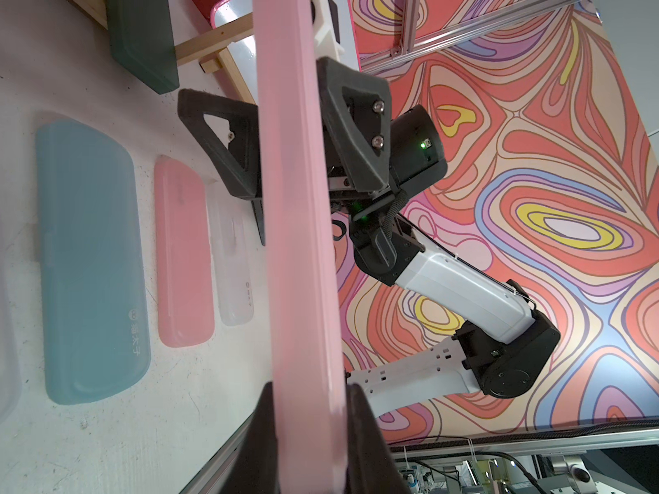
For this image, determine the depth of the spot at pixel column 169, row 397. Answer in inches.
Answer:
11.2 in.
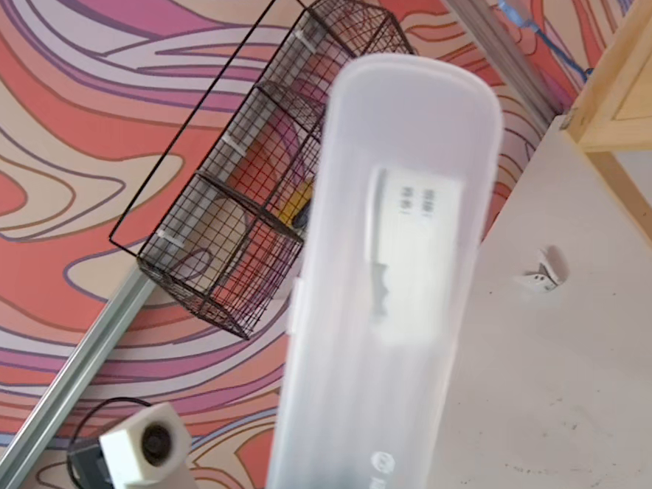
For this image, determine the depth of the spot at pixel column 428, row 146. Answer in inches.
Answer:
8.5 in.
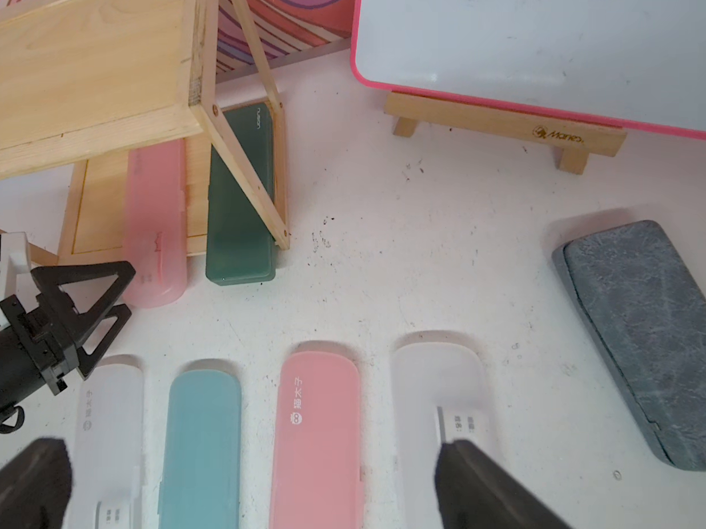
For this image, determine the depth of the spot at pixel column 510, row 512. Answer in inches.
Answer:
2.9 in.
